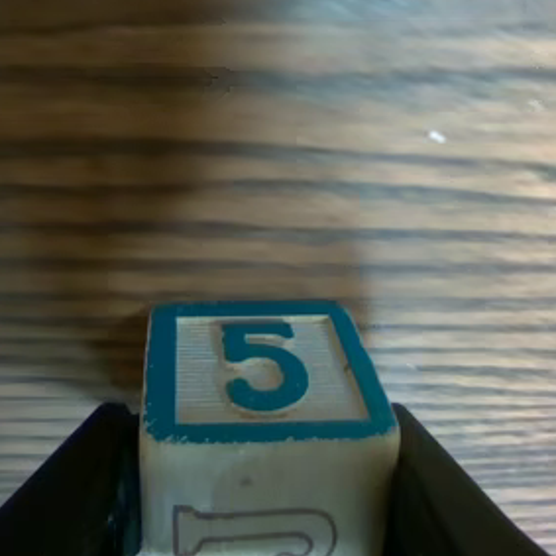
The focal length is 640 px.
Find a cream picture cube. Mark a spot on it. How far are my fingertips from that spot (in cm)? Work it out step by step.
Where the fingertips would meet: at (229, 441), depth ≈ 9.5 cm
Cream picture cube: at (270, 431), depth ≈ 7.5 cm
Ahead = object depth − fingertip depth = 7.5 − 9.5 = -2.0 cm
Right of the fingertips ≈ 0.5 cm
Down from the fingertips ≈ -0.8 cm
Straight-line distance = √(ahead² + right² + down²) = √((-2.0)² + 0.5² + (-0.8)²) = 2.2 cm
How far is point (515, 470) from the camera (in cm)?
11.7
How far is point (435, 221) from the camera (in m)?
0.096
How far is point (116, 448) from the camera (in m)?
0.081
